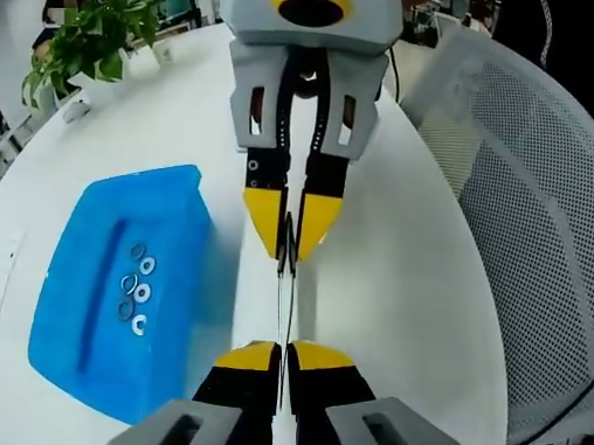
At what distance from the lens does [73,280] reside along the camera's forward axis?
0.429ft

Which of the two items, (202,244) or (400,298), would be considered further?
(202,244)

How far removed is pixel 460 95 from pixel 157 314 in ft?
1.228

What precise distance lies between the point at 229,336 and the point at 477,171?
309mm

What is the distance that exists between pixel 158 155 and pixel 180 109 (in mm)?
125

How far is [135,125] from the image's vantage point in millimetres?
321

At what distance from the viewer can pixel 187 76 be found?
0.439 m

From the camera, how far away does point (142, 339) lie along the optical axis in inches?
5.24

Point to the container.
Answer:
(172,211)

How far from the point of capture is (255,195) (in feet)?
0.432

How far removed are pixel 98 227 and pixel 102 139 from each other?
264 mm

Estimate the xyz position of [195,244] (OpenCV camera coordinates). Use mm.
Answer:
(-70, 15, 160)

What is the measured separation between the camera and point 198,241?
16.4 cm

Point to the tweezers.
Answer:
[284,301]

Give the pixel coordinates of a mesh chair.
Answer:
(533,182)

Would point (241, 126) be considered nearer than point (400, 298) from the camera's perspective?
Yes

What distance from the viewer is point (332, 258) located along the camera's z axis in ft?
0.564

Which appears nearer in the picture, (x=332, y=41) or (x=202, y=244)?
(x=332, y=41)

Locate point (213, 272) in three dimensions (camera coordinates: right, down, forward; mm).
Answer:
(-60, 36, 168)

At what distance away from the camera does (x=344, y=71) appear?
10.8 cm
